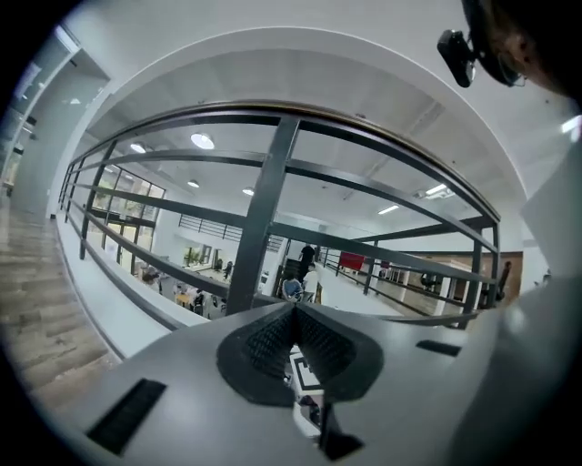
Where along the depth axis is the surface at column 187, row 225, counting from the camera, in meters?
Its depth is about 6.518 meters.
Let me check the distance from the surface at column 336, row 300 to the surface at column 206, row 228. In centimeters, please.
Approximately 697.8 centimeters.
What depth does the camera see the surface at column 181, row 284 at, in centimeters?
Depth: 390.4 centimeters.
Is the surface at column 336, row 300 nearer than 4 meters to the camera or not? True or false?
true
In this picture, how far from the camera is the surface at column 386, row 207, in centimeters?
576.2 centimeters, roughly.
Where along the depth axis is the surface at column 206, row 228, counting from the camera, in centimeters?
That's 656.0 centimeters.
